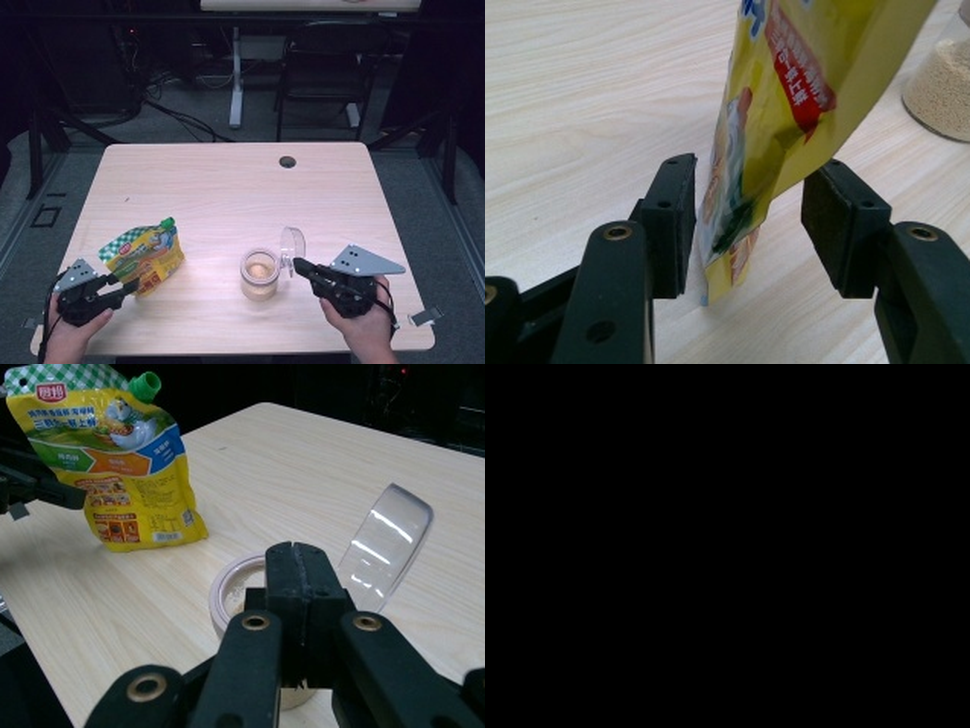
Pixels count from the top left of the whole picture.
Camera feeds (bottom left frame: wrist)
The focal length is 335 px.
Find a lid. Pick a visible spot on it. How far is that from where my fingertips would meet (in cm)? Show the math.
Where the fingertips would meet: pixel (289, 567), depth ≈ 11.2 cm
Lid: pixel (387, 549), depth ≈ 12.4 cm
Forward = object depth - fingertip depth = 12.4 - 11.2 = 1.2 cm
Right of the fingertips ≈ 3.7 cm
Down from the fingertips ≈ -0.6 cm
Straight-line distance = sqrt(forward^2 + right^2 + down^2) = sqrt(1.2^2 + 3.7^2 + (-0.6)^2) = 3.9 cm
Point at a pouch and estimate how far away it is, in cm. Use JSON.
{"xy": [119, 479], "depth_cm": 34.4}
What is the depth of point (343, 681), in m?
0.07
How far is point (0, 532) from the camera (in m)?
0.45
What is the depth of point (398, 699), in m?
0.05
